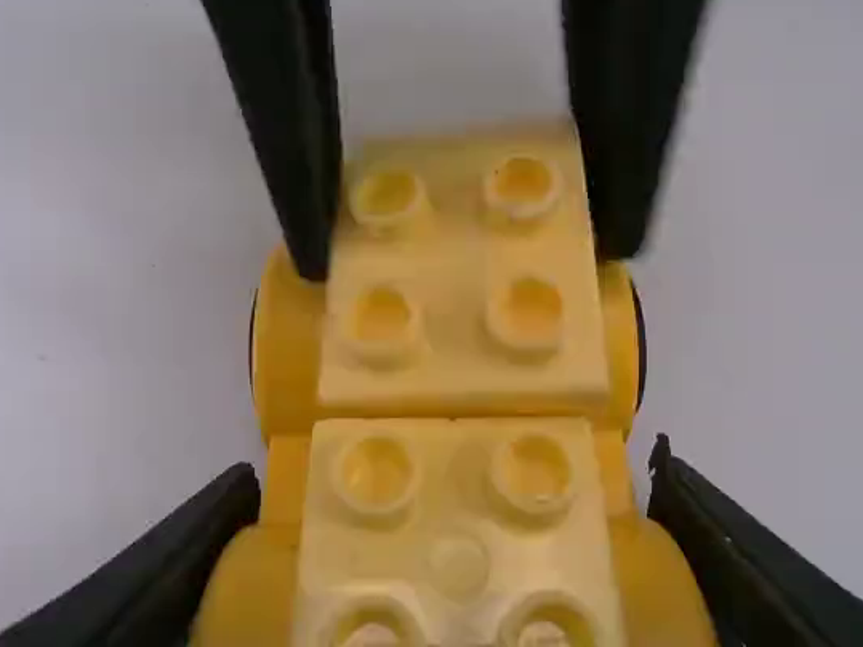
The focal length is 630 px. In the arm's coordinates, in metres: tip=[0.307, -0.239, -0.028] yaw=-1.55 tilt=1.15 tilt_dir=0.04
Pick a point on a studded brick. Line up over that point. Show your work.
Studded brick: at (465, 265)
Spot straight below the gripper: (457, 495)
Offset right in the picture ≈ 0.002 m
Offset up in the picture ≈ 0.014 m
Picture right, in the arm's axes = (cos(yaw), sin(yaw)) = (cos(-1.55), sin(-1.55)) = (0.021, -1.000)
Picture up, in the arm's axes = (-sin(yaw), cos(yaw)) = (1.000, 0.021)
Move = offset right · picture right + offset up · picture up = 0.002 · (0.021, -1.000) + 0.014 · (1.000, 0.021) = (0.014, -0.002) m
Target = tip + move = (0.307, -0.239) + (0.014, -0.002) = (0.321, -0.241) m
Length of the move = √(0.014² + (-0.002)²) = 0.014 m
Lined up to begin with (within 0.02 m)? 0.014 < 0.02, so yes
